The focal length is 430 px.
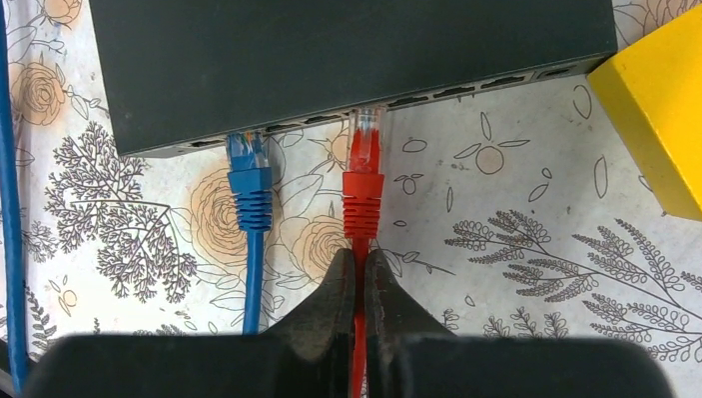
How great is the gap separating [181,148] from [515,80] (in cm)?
11.4

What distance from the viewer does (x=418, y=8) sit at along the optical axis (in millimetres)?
124

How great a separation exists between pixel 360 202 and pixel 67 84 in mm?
142

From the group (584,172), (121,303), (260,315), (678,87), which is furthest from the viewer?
(121,303)

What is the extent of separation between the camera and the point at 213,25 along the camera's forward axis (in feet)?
0.45

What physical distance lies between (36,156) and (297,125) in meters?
0.13

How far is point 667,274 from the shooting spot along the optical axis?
13.1 cm

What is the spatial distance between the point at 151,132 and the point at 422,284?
0.10 metres

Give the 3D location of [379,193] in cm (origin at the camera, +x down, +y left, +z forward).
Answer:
(-0.2, -0.9, 13.8)

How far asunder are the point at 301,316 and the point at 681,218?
0.12 meters

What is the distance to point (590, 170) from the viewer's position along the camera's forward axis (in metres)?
0.14

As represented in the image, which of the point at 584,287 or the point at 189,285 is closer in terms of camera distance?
the point at 584,287

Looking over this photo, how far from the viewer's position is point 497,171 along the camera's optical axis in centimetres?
14.2

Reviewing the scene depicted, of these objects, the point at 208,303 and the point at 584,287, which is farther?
the point at 208,303

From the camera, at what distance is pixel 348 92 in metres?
0.13

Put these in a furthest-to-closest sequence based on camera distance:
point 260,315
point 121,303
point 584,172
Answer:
point 121,303
point 260,315
point 584,172

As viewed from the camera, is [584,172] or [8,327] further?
[8,327]

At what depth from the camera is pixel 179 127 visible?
0.467ft

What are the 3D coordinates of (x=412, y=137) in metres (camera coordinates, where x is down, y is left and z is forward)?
(-0.021, -0.021, 0.149)

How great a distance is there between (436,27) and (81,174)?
15.8cm

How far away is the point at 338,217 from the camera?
0.16 m

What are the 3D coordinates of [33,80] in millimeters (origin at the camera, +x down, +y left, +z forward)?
(-51, 137, 190)

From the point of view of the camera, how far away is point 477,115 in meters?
0.14
